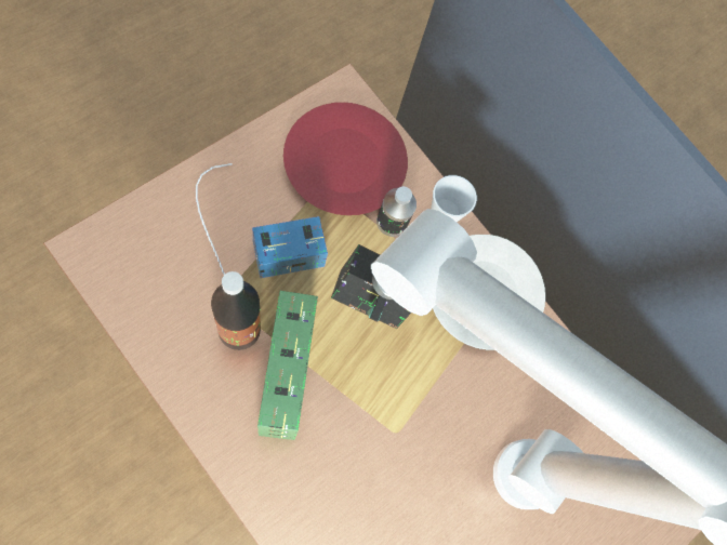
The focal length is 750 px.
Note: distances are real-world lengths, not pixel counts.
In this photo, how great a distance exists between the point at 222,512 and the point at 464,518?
818mm

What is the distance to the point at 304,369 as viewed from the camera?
1206 millimetres

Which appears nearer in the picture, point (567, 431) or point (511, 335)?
point (511, 335)

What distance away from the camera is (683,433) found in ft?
2.659

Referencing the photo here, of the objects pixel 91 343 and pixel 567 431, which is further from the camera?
pixel 91 343

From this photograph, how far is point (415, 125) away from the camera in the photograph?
2026 millimetres

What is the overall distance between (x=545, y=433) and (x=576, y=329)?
2.448ft

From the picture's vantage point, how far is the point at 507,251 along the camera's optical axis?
1.471m

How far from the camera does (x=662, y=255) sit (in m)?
1.467

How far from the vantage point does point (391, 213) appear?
4.514ft

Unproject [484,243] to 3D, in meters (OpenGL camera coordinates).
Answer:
(0.239, 0.057, -1.469)

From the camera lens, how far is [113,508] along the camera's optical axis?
1889 millimetres

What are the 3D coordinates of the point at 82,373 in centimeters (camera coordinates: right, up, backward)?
(-72.7, -26.2, -197.9)

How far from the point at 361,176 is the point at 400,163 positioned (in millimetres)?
83

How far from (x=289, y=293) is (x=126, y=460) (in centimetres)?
94.5

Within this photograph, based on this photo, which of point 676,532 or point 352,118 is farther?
point 352,118

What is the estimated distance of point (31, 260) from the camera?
2053 millimetres
